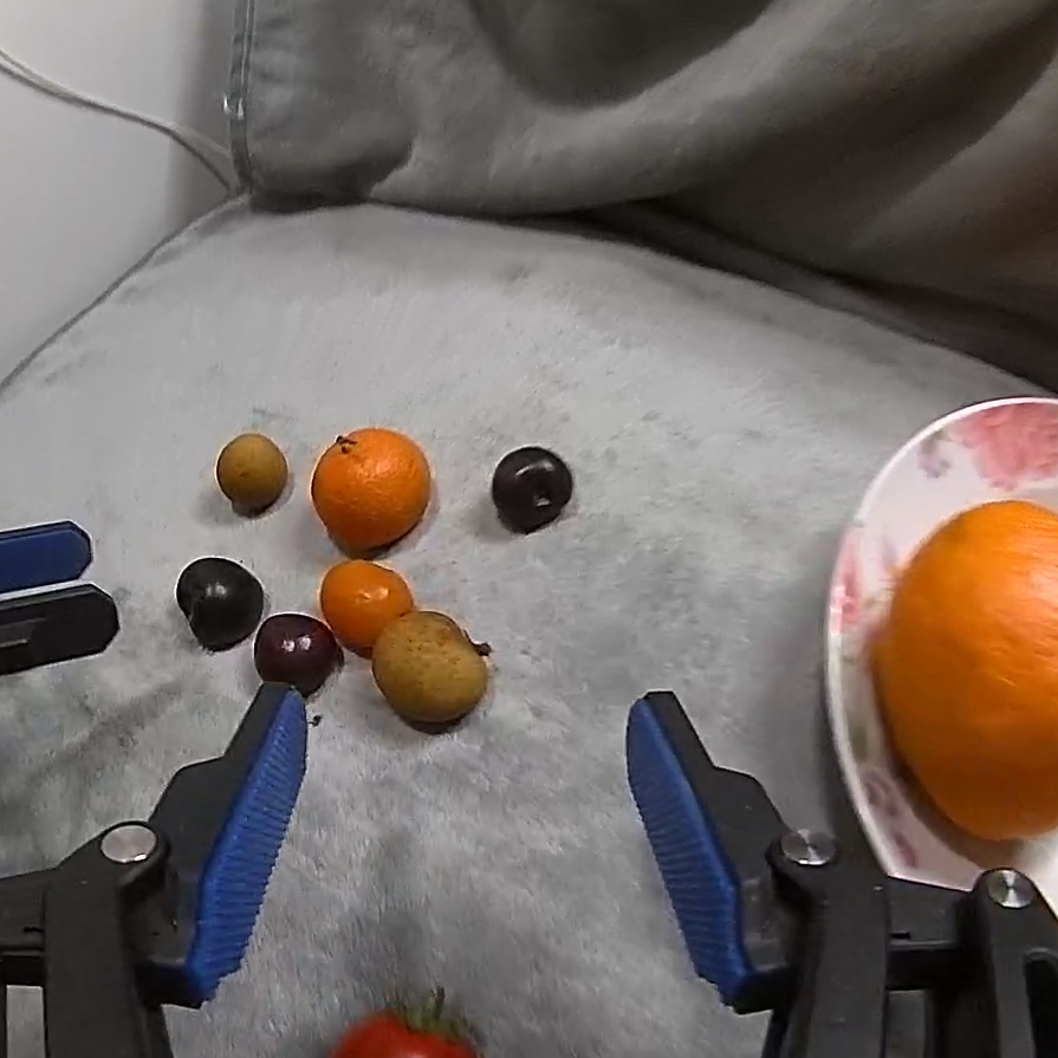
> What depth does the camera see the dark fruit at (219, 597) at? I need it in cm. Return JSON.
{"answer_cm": 21}
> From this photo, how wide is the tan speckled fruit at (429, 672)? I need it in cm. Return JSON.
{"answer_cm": 3}
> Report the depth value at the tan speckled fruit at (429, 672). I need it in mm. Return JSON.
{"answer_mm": 173}
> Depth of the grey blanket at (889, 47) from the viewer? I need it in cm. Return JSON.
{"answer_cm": 16}
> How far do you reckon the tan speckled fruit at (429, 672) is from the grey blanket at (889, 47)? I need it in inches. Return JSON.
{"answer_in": 9}
